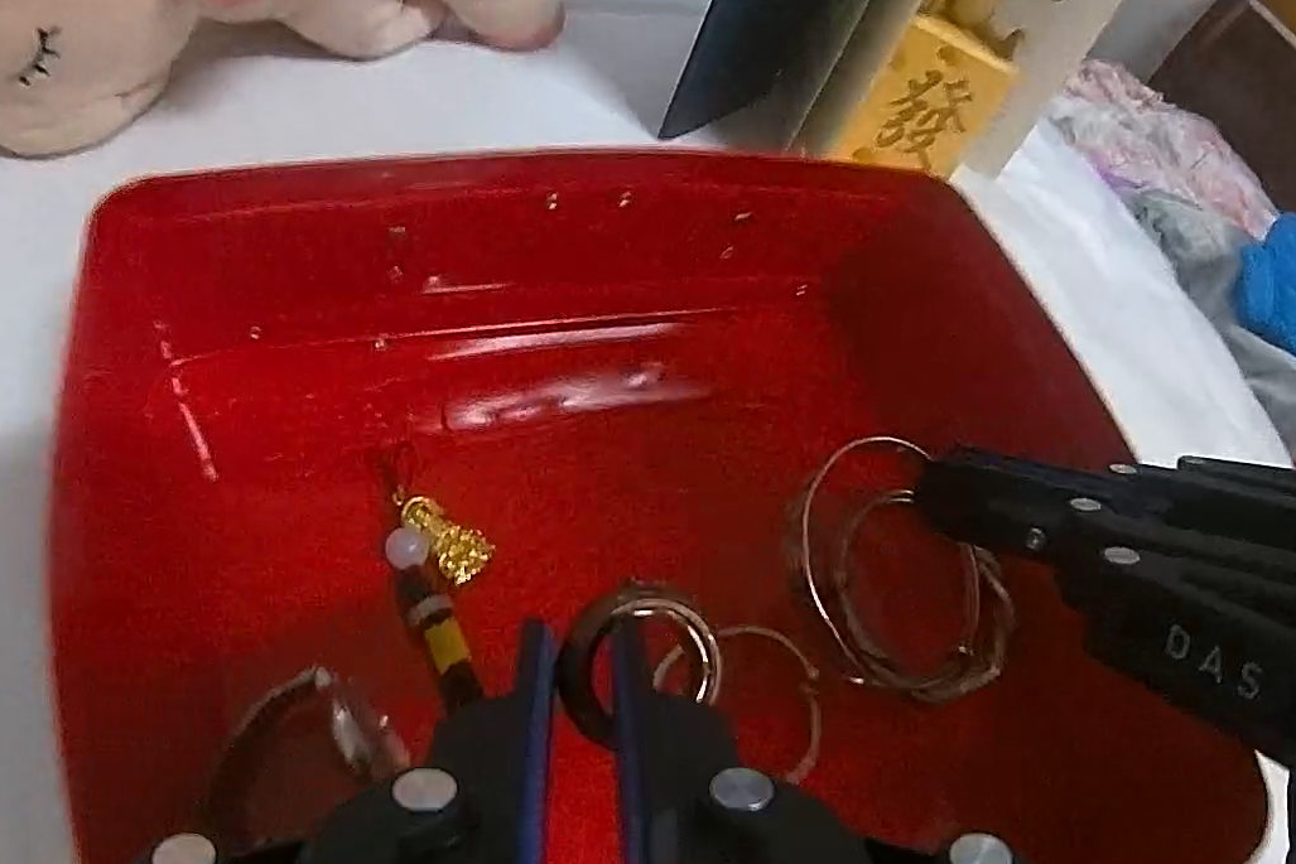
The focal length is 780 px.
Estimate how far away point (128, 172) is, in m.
0.23
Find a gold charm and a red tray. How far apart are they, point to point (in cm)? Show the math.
Gold charm: pixel (461, 551), depth: about 18.8 cm
Red tray: pixel (615, 358), depth: about 23.8 cm
Offset in the image plane: about 6.7 cm
Depth offset = 23.8 - 18.8 = 5.0 cm
Total distance = sqrt(offset in the image plane^2 + depth offset^2) = sqrt(6.7^2 + 5.0^2) = 8.4 cm
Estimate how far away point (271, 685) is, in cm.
16.3
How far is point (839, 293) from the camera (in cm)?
26.3
